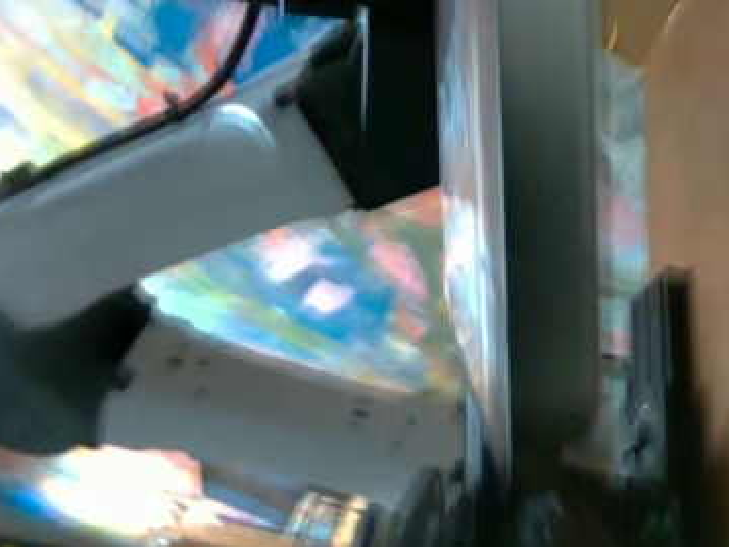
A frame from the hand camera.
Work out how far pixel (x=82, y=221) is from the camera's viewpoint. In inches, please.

It's 12.1 inches away.

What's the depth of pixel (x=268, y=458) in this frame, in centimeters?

The depth is 37.1 centimeters.

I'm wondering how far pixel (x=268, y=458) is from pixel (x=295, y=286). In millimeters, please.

Estimated: 1045 millimeters.

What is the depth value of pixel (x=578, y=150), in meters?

Approximately 0.071 meters.

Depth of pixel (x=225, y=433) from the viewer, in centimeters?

Pixel (x=225, y=433) sits about 36.9 centimeters away.

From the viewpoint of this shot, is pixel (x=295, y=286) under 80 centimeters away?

No

